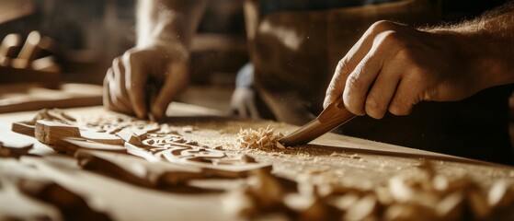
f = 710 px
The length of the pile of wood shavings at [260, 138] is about 5.1 cm.
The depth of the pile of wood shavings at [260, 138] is 77.7 cm.
